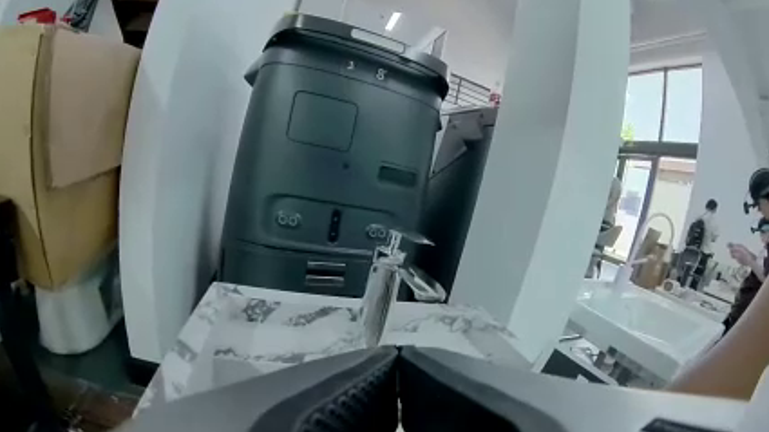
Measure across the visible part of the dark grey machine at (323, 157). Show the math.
Real span ≈ 50.7 cm
Edges: (239, 144), (429, 174)
Span in the image = √((429 - 239)² + (174 - 144)²) = 192 px
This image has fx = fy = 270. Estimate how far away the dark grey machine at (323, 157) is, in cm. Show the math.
Depth = focal length · real span / span in the image = 270 · 50.7 / 192 = 71.3 cm
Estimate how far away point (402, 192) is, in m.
0.74
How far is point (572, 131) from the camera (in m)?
0.47
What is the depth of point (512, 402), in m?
0.06
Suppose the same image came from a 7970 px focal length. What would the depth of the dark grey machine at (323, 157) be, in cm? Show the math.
Depth = focal length · real span / span in the image = 7970 · 50.7 / 192 = 2104.6 cm
